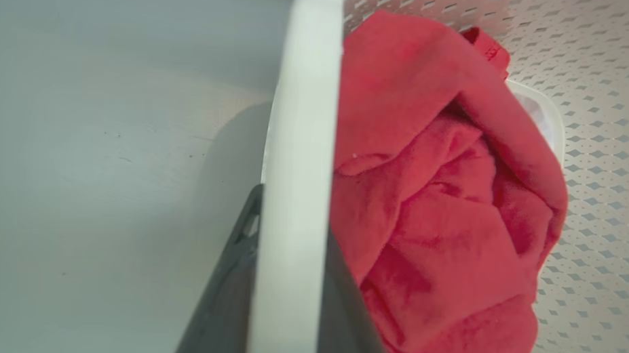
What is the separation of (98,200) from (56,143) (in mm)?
49

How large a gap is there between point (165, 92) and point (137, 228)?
0.333 feet

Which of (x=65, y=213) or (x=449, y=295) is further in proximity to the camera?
(x=65, y=213)

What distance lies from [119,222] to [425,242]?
19.9 centimetres

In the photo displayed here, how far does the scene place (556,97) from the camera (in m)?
0.260

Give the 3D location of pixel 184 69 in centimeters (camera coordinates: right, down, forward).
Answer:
(-9.6, -8.1, 24.1)

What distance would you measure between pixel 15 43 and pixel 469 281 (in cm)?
30.0

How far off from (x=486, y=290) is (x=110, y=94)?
0.254 m

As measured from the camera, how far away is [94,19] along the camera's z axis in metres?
0.220

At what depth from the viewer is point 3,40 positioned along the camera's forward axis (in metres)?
0.198

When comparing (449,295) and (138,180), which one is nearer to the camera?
(449,295)

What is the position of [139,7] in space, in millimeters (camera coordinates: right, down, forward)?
(-128, -125, 232)

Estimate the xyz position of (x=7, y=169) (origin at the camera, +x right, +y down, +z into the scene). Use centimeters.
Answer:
(-20.7, -0.5, 19.9)

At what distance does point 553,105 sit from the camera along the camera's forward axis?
0.877 ft

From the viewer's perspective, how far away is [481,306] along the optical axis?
0.425ft

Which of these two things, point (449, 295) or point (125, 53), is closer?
point (449, 295)

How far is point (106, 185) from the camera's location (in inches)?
8.69

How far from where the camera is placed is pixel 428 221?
0.432ft

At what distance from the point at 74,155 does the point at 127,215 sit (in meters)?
0.057

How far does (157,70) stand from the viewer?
0.777 feet

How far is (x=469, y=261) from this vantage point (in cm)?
12.7
